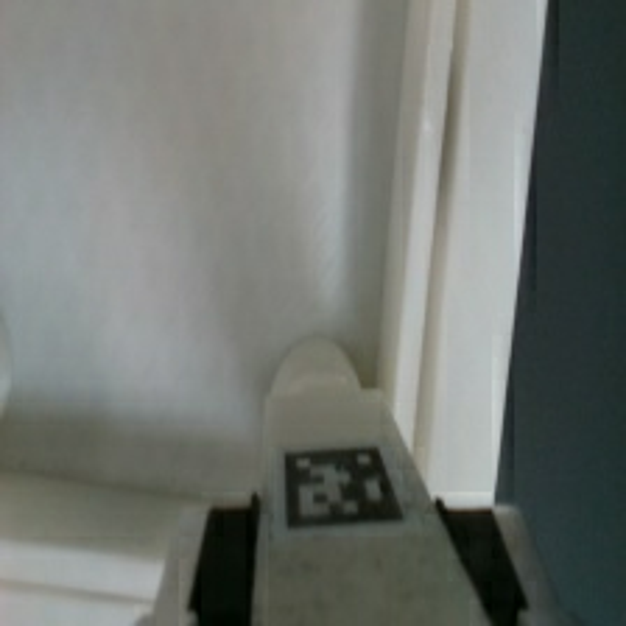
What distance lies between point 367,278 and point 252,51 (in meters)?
0.054

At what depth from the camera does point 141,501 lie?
141mm

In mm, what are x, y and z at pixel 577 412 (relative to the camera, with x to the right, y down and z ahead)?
(92, 21, 157)

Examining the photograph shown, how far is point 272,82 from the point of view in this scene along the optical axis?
13.7 centimetres

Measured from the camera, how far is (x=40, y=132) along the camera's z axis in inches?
5.26

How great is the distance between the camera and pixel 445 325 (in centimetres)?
12.2

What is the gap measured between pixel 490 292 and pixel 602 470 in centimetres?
7.7

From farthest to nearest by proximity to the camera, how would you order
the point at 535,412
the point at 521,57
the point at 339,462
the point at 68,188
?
the point at 535,412, the point at 68,188, the point at 521,57, the point at 339,462

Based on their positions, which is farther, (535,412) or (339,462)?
(535,412)

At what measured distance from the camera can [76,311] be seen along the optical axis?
14.0 centimetres

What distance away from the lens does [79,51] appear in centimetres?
13.2

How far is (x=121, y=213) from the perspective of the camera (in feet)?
0.452

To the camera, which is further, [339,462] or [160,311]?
[160,311]

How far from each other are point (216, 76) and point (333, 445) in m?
0.083

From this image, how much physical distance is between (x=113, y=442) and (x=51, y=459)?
0.020m

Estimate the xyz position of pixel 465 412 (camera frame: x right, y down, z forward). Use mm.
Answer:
(42, 17, 125)

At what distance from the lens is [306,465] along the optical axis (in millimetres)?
79

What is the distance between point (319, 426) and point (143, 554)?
0.066 meters

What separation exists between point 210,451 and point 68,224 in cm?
5.9

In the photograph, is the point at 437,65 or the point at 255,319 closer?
the point at 437,65

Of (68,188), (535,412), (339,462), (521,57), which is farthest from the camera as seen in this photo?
(535,412)

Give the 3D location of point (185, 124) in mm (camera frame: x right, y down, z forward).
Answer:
(-41, -32, 136)

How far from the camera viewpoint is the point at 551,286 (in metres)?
0.152
